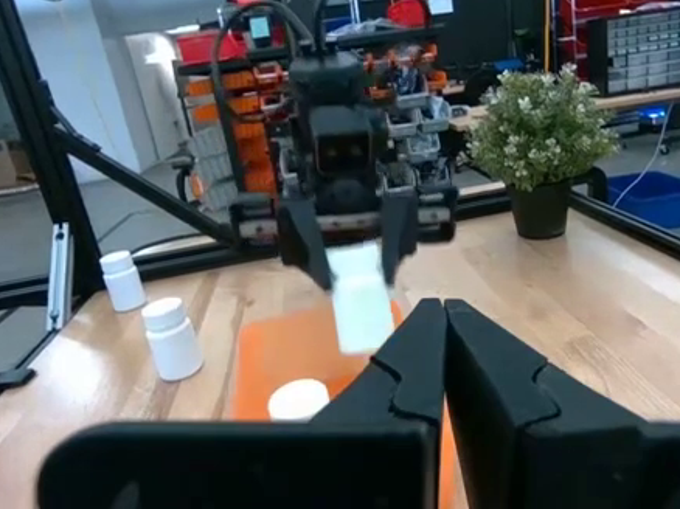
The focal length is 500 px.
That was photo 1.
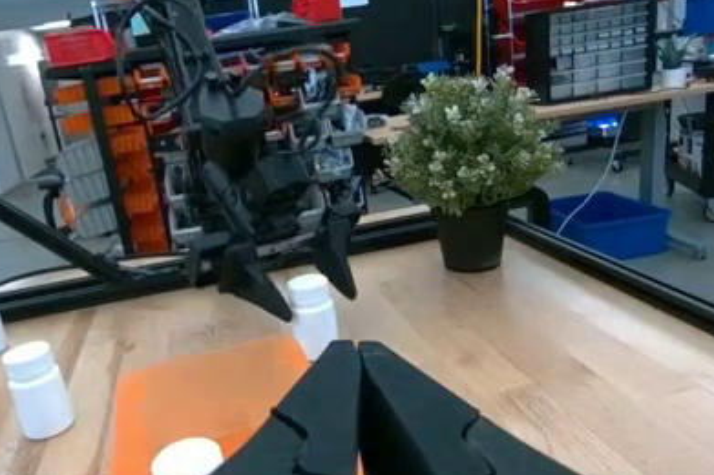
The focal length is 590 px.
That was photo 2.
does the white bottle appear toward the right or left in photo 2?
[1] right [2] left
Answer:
[2] left
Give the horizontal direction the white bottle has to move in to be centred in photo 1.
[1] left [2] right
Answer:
[2] right
